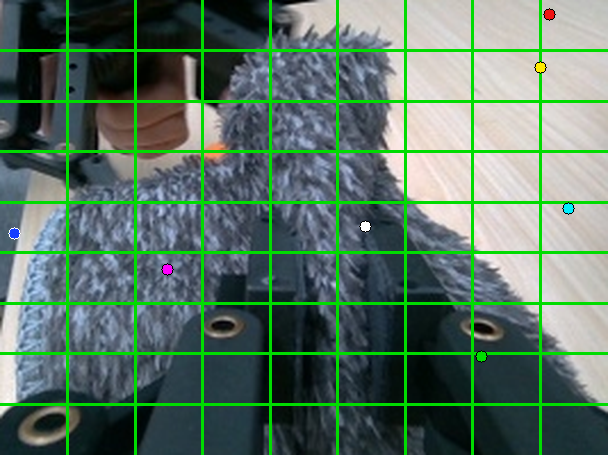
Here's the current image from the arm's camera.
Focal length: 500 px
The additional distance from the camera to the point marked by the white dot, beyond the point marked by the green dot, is three centimetres.
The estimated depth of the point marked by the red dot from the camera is fifty centimetres.
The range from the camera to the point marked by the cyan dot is thirty centimetres.
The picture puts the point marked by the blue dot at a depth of one hundred twenty-three centimetres.
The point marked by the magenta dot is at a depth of nine centimetres.
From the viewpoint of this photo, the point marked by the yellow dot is forty-two centimetres away.
